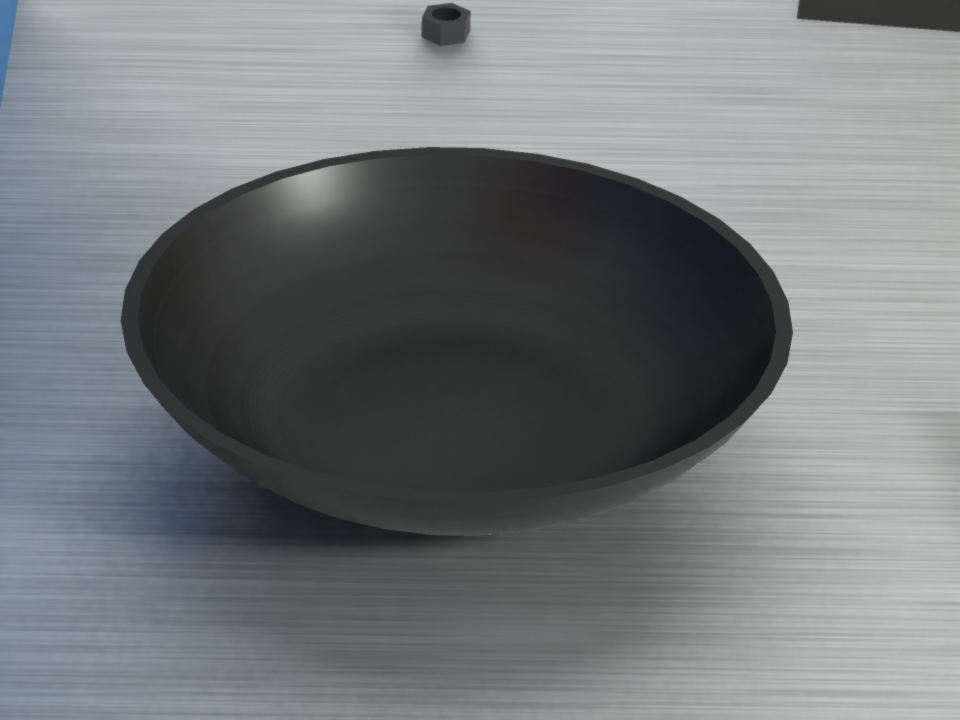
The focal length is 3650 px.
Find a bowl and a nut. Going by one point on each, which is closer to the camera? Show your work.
Bowl: pixel (456, 336), depth ≈ 68.0 cm
Nut: pixel (446, 24), depth ≈ 78.3 cm
Depths: 68.0 < 78.3
Closer: bowl
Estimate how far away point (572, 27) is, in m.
0.795
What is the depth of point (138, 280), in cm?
65.1
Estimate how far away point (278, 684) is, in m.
0.596
